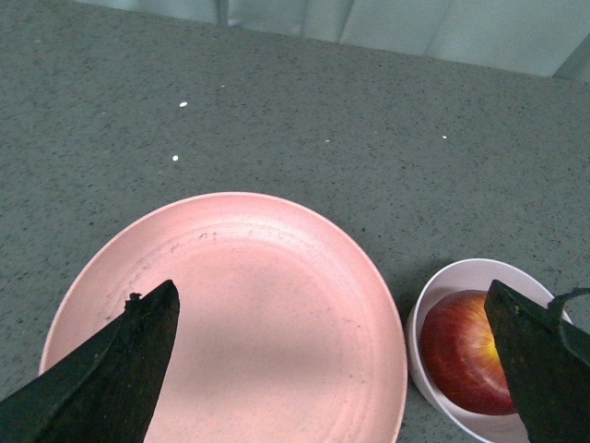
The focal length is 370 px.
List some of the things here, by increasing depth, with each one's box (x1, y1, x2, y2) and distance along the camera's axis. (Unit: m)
red apple: [419, 291, 516, 415]; 0.213 m
pink plate: [40, 193, 407, 443]; 0.257 m
white bowl: [406, 258, 553, 443]; 0.265 m

